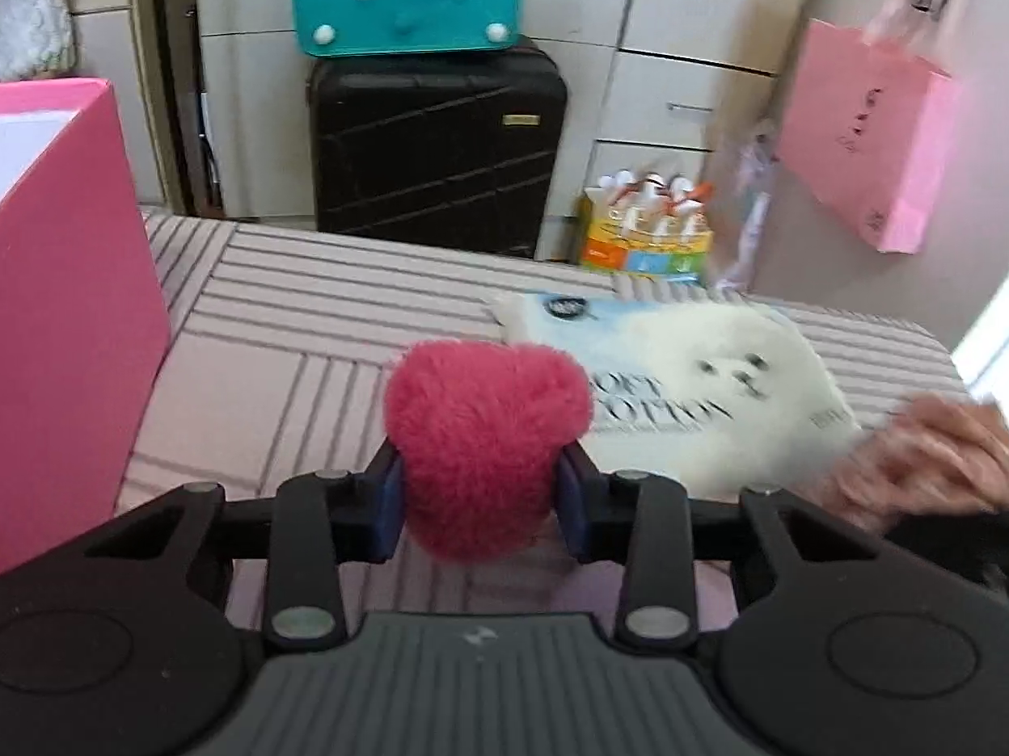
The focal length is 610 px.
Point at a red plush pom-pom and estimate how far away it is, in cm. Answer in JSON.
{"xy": [486, 445], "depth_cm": 13.5}
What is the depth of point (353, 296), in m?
0.249
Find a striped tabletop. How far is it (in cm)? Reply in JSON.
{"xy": [312, 328], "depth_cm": 23.4}
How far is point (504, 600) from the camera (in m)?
0.165
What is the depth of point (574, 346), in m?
0.213
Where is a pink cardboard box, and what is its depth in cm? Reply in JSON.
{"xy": [13, 328], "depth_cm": 10.9}
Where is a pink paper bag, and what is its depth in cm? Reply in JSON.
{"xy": [870, 150], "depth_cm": 67.3}
